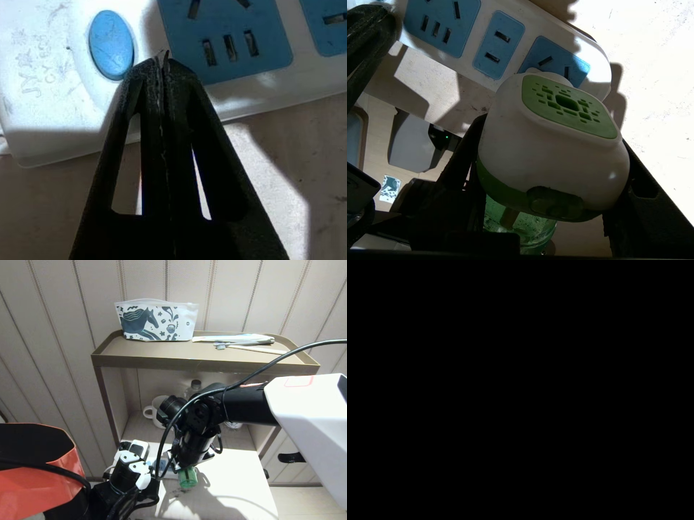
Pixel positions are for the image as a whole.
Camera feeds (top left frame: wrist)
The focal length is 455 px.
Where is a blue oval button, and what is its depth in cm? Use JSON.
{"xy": [111, 44], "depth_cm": 14.2}
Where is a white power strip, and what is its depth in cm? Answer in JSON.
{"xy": [49, 65], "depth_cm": 14.3}
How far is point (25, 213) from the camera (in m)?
0.160
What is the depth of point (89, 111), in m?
0.141
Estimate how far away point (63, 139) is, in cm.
14.2
